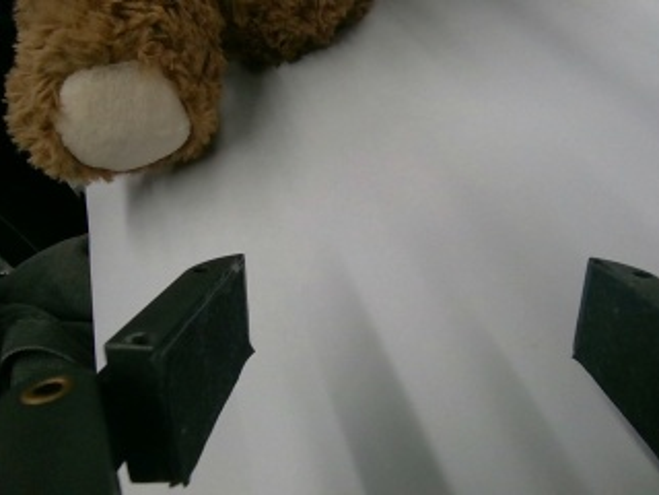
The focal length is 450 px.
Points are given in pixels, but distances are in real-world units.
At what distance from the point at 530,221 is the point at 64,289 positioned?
301 mm

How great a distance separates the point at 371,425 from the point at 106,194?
6.93 inches

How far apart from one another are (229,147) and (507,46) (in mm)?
138

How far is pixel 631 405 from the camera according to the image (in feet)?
0.247

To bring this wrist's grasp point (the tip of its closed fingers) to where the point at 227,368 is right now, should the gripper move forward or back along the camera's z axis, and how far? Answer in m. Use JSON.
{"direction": "back", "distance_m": 0.031}

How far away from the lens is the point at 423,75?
20.4 cm

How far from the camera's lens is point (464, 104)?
7.33 inches

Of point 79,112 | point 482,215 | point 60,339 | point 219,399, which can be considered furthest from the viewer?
point 60,339

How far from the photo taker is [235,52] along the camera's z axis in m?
0.249

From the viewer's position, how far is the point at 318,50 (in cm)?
24.3

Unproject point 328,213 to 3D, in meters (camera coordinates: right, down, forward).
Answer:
(0.000, -0.013, 0.178)

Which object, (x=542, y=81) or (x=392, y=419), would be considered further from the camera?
(x=542, y=81)

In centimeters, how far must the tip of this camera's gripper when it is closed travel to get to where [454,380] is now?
4.0

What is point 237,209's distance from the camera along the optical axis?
0.640 ft

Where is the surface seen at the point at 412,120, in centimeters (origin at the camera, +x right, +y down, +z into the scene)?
(3.6, -5.5, 19.1)

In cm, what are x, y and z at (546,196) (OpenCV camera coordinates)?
(7.5, -1.8, 14.9)

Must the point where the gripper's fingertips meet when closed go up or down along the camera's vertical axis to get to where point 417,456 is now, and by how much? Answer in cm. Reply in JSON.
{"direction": "down", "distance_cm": 5.0}

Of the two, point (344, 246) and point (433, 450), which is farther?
point (344, 246)

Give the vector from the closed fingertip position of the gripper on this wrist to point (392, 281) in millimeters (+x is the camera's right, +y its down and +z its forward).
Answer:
(3, 5, 40)

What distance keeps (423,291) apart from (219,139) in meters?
0.136

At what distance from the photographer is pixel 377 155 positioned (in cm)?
18.6

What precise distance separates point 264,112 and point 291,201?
0.212 ft

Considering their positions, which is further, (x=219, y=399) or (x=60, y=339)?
(x=60, y=339)

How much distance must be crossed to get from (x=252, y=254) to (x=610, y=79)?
15.8 cm

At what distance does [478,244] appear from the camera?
0.485ft

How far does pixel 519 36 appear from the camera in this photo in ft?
0.650

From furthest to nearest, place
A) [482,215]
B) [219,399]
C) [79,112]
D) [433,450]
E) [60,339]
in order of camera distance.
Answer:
[60,339]
[79,112]
[482,215]
[433,450]
[219,399]
